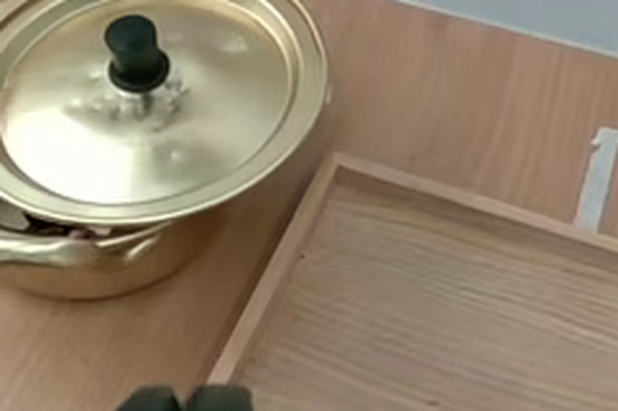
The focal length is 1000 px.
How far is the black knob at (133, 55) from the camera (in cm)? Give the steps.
True span ≈ 3.5 cm
Edges: (118, 18), (149, 91)
Span in the image = √((149 − 118)² + (91 − 18)²) = 79 px
Distance from the camera = focal length × true span ÷ span in the image = 1000 × 3.5 ÷ 79 = 44.3 cm
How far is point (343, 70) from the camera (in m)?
0.570
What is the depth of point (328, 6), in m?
0.606
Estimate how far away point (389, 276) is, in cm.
46.6
